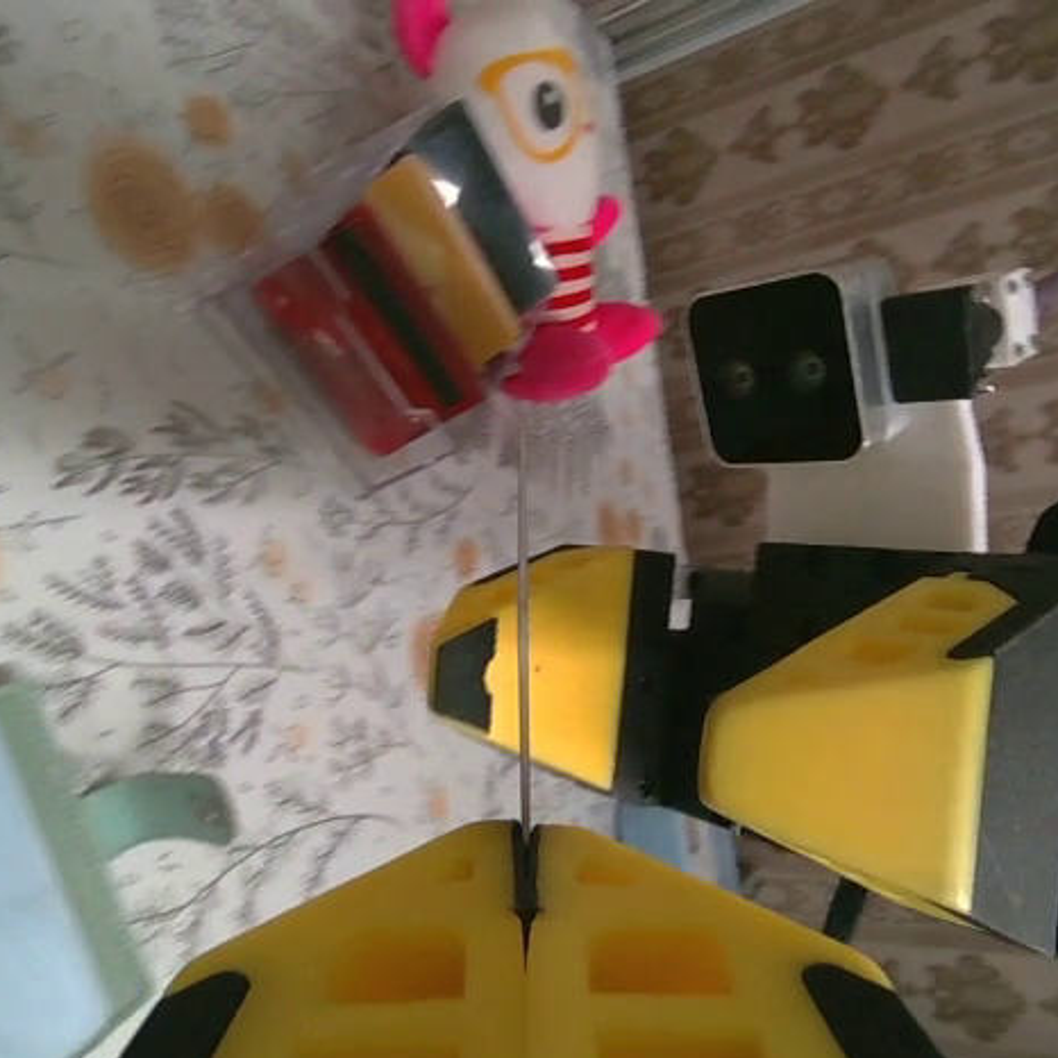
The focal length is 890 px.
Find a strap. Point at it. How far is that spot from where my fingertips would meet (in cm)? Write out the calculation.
Where the fingertips would meet: at (524, 870), depth ~ 9.4 cm
Strap: at (148, 807), depth ~ 26.4 cm
Forward = object depth - fingertip depth = 26.4 - 9.4 = 17.0 cm
Right of the fingertips ~ -11.0 cm
Down from the fingertips ~ 4.4 cm
Total distance = sqrt(forward**2 + right**2 + down**2) = sqrt(17.0**2 + (-11.0)**2 + 4.4**2) = 20.7 cm
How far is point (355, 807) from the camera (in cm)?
35.3
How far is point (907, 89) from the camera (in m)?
0.669
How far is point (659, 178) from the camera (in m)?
0.776
